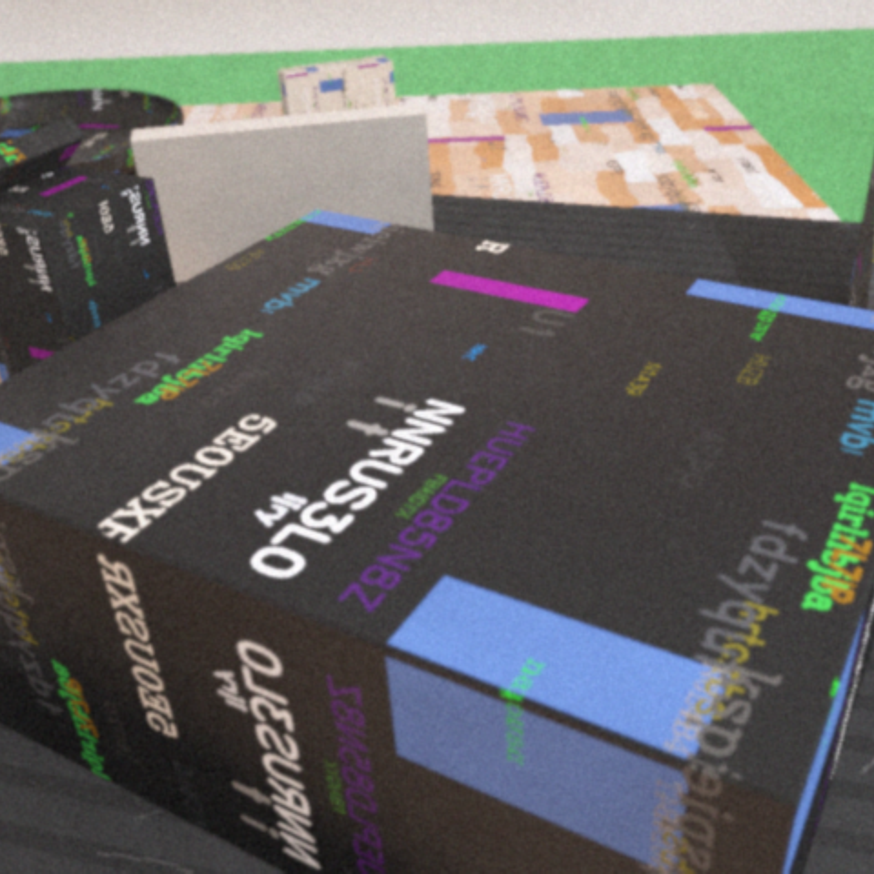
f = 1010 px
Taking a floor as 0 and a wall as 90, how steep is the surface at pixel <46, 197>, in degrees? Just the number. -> 0
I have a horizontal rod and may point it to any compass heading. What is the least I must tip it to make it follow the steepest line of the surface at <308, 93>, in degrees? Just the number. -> 90
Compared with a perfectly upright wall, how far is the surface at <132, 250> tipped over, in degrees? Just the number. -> 0
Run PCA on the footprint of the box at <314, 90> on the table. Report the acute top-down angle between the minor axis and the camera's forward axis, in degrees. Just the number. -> 22
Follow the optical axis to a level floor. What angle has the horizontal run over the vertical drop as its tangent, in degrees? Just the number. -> 57
